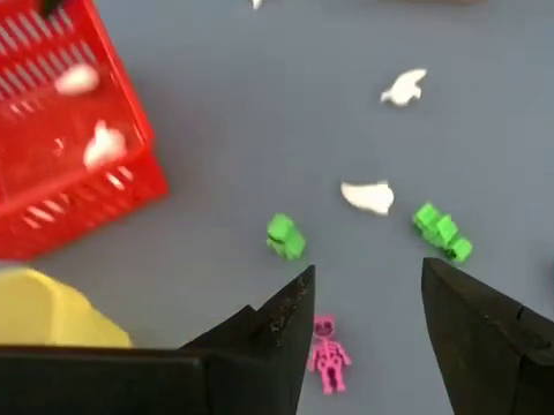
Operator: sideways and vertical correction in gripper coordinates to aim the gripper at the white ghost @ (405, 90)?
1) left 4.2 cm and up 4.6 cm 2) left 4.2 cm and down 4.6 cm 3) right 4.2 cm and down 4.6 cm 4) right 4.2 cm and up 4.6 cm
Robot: 4
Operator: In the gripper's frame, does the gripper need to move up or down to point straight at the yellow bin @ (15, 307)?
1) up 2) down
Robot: 2
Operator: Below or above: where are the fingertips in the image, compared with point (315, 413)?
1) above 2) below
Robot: 1
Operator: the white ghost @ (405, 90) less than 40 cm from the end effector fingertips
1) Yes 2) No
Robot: 1
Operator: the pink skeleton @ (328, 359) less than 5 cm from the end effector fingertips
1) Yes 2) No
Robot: 2
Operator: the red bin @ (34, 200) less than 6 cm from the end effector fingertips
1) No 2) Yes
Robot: 1
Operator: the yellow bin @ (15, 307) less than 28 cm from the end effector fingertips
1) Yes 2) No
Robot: 1
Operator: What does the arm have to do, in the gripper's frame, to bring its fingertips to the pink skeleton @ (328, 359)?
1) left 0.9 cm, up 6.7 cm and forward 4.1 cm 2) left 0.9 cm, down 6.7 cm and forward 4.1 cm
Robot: 2
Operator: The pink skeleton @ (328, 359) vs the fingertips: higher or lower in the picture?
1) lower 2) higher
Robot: 1
